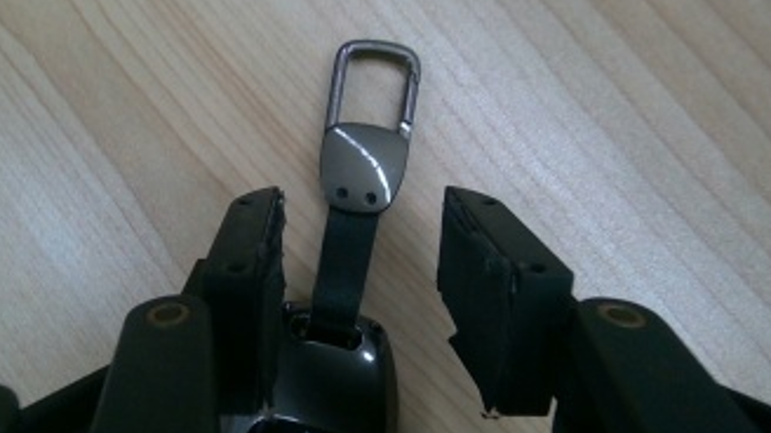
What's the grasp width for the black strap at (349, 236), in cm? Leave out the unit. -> 1.1
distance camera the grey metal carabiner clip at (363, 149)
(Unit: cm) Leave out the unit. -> 12.1
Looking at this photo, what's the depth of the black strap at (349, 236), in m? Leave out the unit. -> 0.119
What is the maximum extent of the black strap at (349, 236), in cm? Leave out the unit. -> 2.8
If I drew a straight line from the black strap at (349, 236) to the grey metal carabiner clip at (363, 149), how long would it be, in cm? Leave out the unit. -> 2.1
